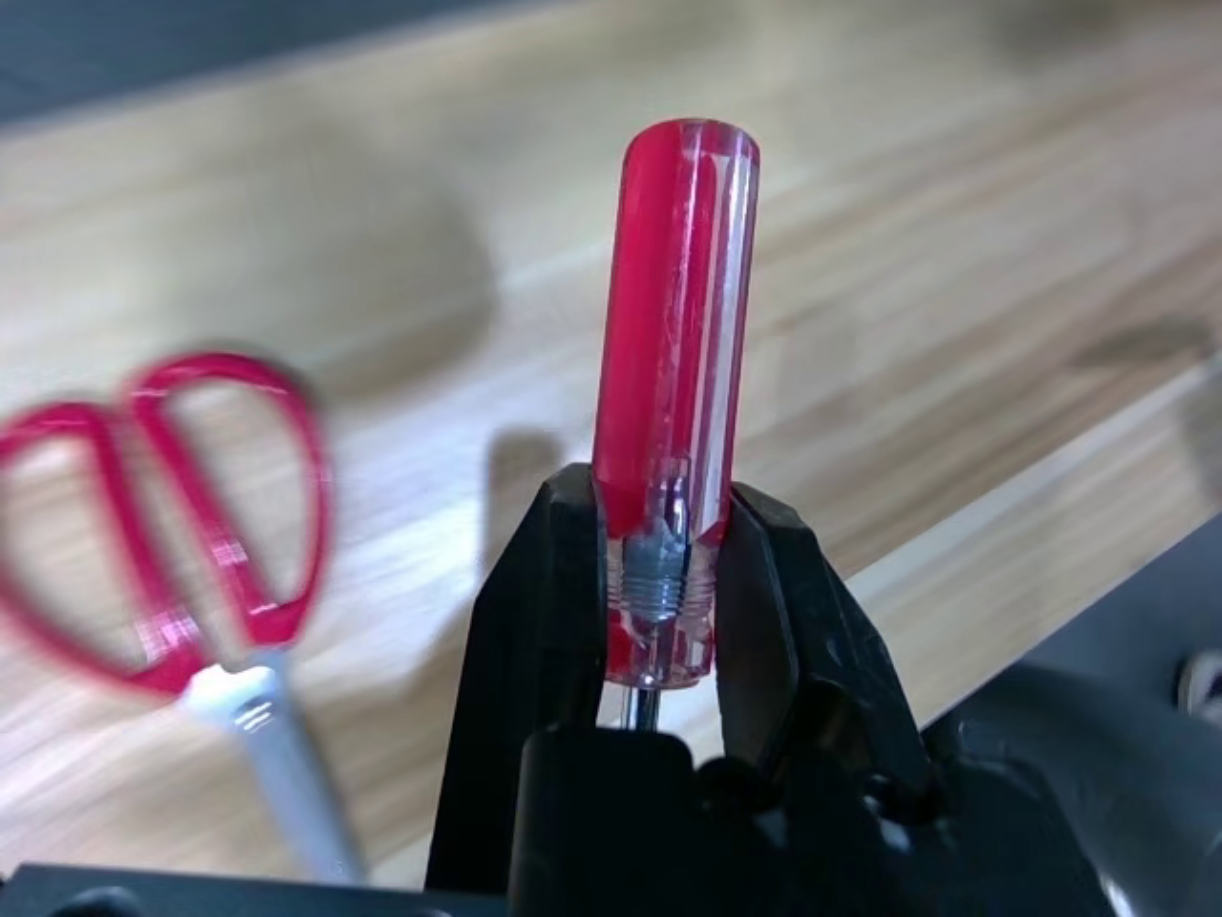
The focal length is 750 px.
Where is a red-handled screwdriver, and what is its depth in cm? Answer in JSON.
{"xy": [676, 310], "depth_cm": 12.3}
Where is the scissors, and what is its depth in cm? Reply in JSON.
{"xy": [243, 698], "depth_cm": 20.1}
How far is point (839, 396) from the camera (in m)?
0.256
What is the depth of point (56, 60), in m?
0.204
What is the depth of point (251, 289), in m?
0.234
